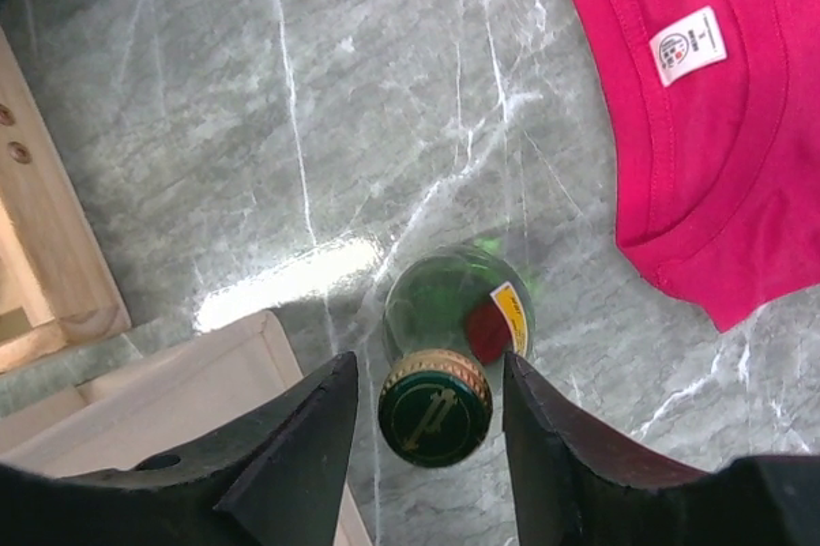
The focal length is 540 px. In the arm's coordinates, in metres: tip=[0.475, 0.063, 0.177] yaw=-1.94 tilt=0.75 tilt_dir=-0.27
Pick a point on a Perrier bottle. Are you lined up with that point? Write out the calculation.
Perrier bottle: pixel (458, 309)
Going straight down, the gripper lands at: (427, 366)
Offset right in the image ≈ 0.005 m
Offset up in the image ≈ 0.008 m
Image right, in the arm's axes = (cos(yaw), sin(yaw)) = (cos(-1.94), sin(-1.94)) = (-0.361, -0.933)
Image up, in the arm's axes = (-sin(yaw), cos(yaw)) = (0.933, -0.361)
Move = offset right · image right + offset up · image up = 0.005 · (-0.361, -0.933) + 0.008 · (0.933, -0.361) = (0.006, -0.008) m
New position = tip + move = (0.475, 0.063) + (0.006, -0.008) = (0.481, 0.055) m
Length of the move = √(0.006² + (-0.008)²) = 0.010 m
Lined up (within 0.02 m)? 0.010 < 0.02, so yes
